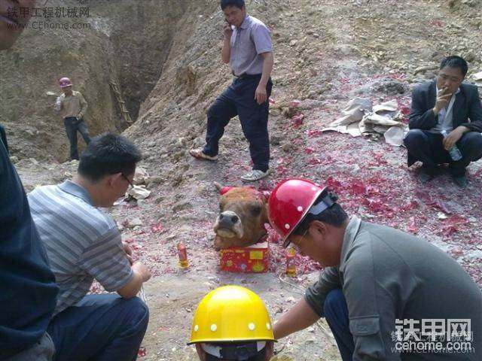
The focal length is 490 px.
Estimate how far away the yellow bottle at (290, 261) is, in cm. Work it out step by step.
Opposite edges: (291, 247), (291, 276)
Physical size ≈ 27.0 cm
Size in pixels = 276 - 247 = 29 px
Depth = focal length · physical size / size in pixels = 490 · 27.0 / 29 = 456.2 cm
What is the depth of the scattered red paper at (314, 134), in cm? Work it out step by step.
Opposite edges: (307, 133), (322, 133)
Physical size ≈ 22.1 cm
Size in pixels = 322 - 307 = 15 px
Depth = focal length · physical size / size in pixels = 490 · 22.1 / 15 = 721.9 cm
